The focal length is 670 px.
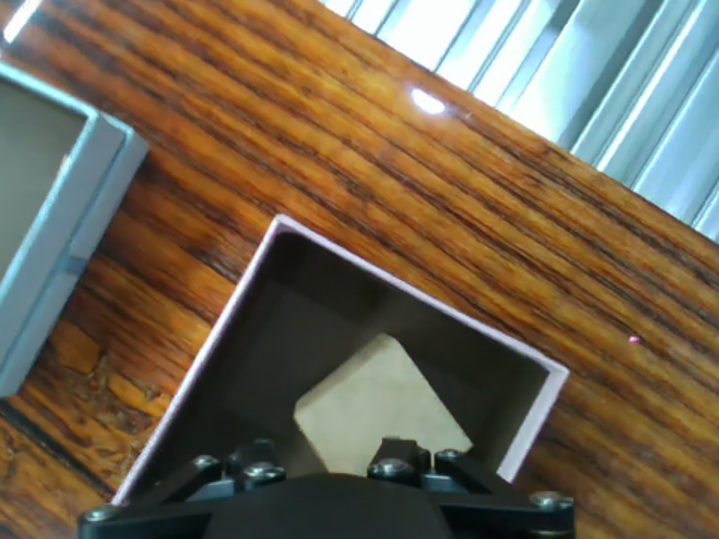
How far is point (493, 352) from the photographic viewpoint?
36.6 centimetres

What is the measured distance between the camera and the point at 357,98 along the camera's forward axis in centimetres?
37.7

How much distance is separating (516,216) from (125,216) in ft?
0.708

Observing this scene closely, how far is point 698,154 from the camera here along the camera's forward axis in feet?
1.255

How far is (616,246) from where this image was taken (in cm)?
37.7

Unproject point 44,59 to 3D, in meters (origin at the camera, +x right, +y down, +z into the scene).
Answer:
(-0.175, -0.117, 0.372)

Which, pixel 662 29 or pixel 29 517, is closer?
pixel 29 517

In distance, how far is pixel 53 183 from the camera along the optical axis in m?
0.364

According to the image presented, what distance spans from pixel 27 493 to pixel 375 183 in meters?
0.252

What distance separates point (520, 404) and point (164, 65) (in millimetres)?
262

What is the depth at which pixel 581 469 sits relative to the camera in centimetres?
37.1

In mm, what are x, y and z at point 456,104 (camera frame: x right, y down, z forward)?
(54, -92, 379)

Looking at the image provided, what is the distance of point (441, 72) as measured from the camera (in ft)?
1.246

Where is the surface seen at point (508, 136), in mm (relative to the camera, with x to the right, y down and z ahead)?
(83, -74, 379)

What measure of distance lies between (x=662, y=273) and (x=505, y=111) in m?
0.124

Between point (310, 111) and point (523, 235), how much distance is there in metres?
0.137

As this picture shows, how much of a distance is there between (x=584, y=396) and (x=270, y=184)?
207 millimetres

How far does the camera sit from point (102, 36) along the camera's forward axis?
1.225ft

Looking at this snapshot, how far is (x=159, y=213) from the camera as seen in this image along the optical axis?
1.215ft
